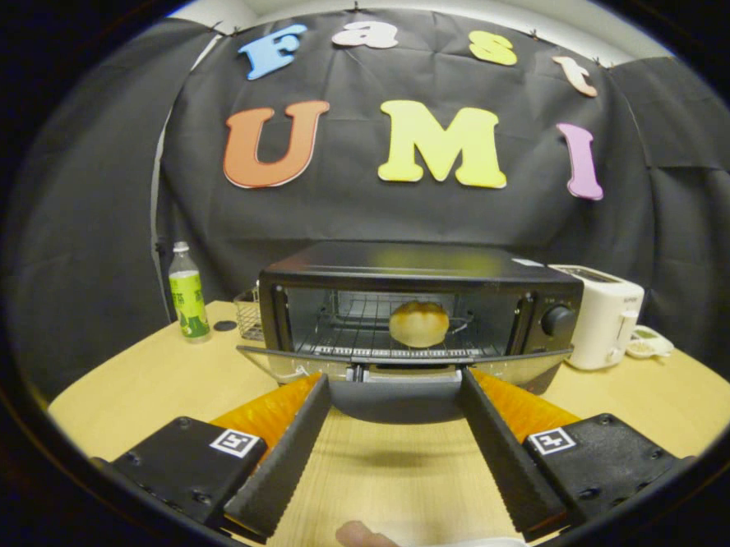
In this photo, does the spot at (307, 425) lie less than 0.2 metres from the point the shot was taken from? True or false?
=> true
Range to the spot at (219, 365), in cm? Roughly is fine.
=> It's about 36 centimetres away.
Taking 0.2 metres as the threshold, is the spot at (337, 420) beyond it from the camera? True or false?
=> true
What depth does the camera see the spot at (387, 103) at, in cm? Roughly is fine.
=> It's about 60 centimetres away.
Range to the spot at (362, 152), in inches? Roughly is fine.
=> It's roughly 24 inches from the lens.
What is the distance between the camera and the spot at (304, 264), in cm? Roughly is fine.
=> I'd say 27 centimetres.
